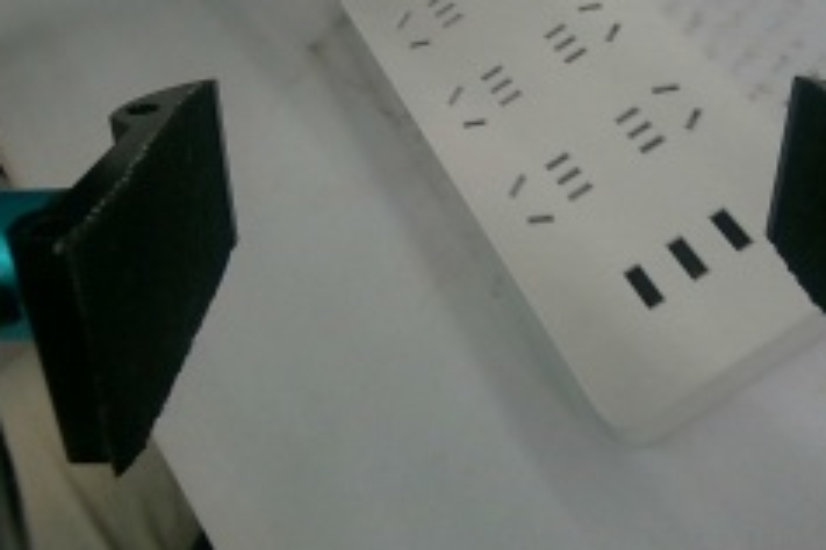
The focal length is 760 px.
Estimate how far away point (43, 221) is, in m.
0.074
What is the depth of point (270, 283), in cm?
27.9
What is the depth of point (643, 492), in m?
0.206
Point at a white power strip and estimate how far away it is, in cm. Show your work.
Pixel: (597, 140)
Opposite edges: (472, 207), (706, 62)
Apparent span = sqrt((706 - 472)**2 + (207 - 62)**2) = 275 px
Real span ~ 8.2 cm
Depth = focal length * real span / apparent span = 760 * 8.2 / 275 = 22.7 cm
